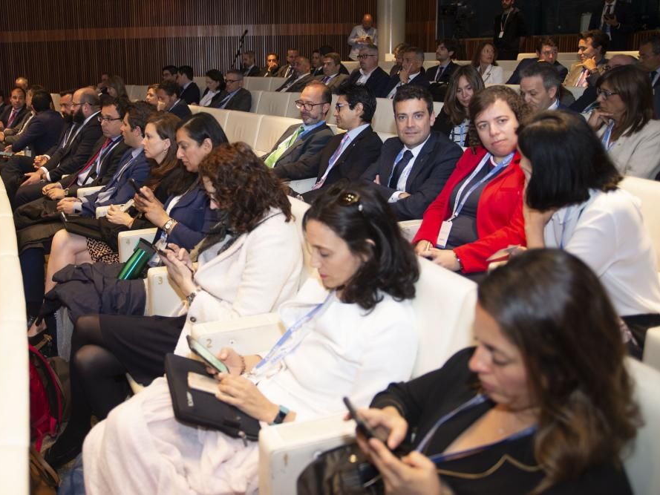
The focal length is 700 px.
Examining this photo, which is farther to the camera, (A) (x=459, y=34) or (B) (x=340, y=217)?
(A) (x=459, y=34)

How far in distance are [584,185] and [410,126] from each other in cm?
167

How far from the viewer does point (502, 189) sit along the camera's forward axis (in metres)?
2.97

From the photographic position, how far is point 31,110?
9.03m

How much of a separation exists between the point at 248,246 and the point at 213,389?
71cm

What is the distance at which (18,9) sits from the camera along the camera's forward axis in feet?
41.0

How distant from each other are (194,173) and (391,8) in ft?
31.7

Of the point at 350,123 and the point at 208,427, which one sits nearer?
the point at 208,427

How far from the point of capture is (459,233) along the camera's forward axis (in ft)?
10.4

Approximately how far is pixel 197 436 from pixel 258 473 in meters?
0.40

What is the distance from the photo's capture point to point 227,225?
2700 millimetres

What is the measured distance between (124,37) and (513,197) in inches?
462

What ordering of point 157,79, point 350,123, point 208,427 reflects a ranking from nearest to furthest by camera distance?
1. point 208,427
2. point 350,123
3. point 157,79

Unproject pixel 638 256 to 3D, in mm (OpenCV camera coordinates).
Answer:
(954, 28, 2149)

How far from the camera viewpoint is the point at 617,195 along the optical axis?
2131 millimetres

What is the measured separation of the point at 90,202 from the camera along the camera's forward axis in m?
4.62

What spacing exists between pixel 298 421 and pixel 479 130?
1.79 metres

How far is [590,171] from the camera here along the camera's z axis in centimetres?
214

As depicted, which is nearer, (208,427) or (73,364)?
(208,427)

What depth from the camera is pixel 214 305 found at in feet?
8.53

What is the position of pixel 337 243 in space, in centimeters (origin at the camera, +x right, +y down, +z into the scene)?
(2, -1, 191)

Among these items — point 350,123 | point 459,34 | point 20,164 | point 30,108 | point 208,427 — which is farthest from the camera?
point 459,34

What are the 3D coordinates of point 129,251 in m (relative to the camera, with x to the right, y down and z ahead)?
(-1.07, 0.02, 3.71)
